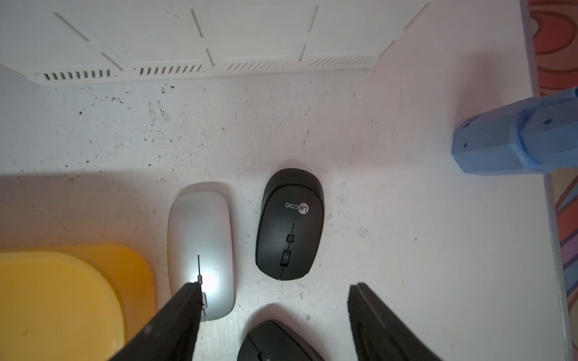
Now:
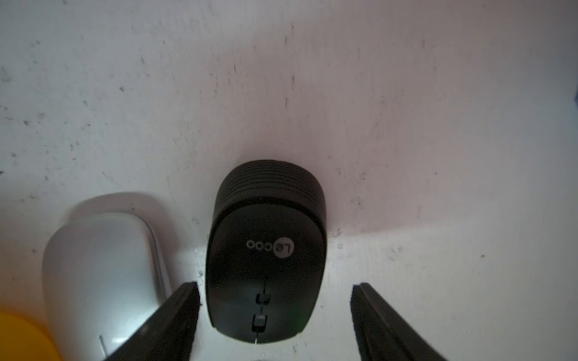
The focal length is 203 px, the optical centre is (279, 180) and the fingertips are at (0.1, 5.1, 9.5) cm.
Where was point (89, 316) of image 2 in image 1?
[193, 244]
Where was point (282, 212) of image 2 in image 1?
[304, 190]
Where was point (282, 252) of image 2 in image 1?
[302, 210]
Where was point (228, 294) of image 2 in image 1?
[270, 237]
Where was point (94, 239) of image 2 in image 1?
[199, 203]
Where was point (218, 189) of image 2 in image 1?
[266, 183]
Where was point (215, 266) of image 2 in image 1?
[266, 217]
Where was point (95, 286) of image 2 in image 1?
[198, 227]
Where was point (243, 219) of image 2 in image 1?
[285, 192]
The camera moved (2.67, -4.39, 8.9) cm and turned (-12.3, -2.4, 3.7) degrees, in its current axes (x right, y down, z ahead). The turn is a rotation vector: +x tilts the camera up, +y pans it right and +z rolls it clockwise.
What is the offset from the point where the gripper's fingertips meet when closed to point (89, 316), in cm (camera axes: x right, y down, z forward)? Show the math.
In image 1: (193, 244)
Lens distortion: small
Corrected for the turn = (193, 244) rotated by (12.3, 2.4, -3.7) degrees = (209, 203)
Shift in x = 209 - 89 = 120 px
Pixels from centre = 209 - 279 = -70 px
Depth = (focal length * move right - pixels from centre * move ahead) / shift = (203 * 2.67 - (-70) * 8.9) / 120 = (542.01 - (-623)) / 120 = 1165.01 / 120 = 9.7 cm
Right of the camera ~ -9.1 cm
Down from the camera ~ 6.1 cm
Offset = (right, down, depth) - fingertips = (-9.1, 6.1, 9.7) - (0.1, 5.1, 9.5) = (-9.2, 1.0, 0.2) cm
If I closed now, would that point be between the fingertips? no
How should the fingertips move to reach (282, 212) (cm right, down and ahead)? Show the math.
In image 1: (304, 190)
Lens distortion: small
Corrected for the turn = (304, 190) rotated by (12.3, 2.4, -3.7) degrees = (312, 144)
Shift in y = 144 - 212 = -68 px
Pixels from centre = 144 - 180 = -36 px
Depth = (focal length * move down - pixels from centre * move ahead) / shift = (203 * (-4.39) - (-36) * 8.9) / (-68) = (-891.17 - (-320.4)) / (-68) = -570.77 / (-68) = 8.4 cm
Right of the camera = (x - centre x) * depth / focal length = (282 - 279) * 8.4 / 203 = 0.1 cm
Down from the camera = (y - centre y) * depth / focal length = (212 - 180) * 8.4 / 203 = 1.3 cm
Offset = (right, down, depth) - fingertips = (0.1, 1.3, 8.4) - (0.1, 5.1, 9.5) = (0.0, -3.8, -1.1) cm
If I closed now, would that point be between the fingertips? no
